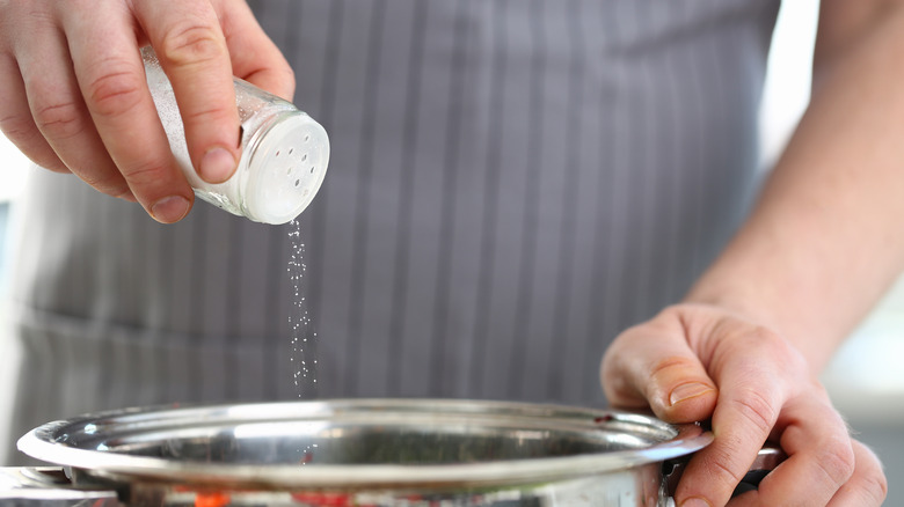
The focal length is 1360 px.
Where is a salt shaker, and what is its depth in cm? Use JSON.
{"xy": [264, 151], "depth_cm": 48.7}
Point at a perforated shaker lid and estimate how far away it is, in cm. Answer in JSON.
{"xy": [285, 168], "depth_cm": 50.5}
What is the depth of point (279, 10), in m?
0.72
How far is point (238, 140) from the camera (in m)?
0.48
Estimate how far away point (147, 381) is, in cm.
74.4
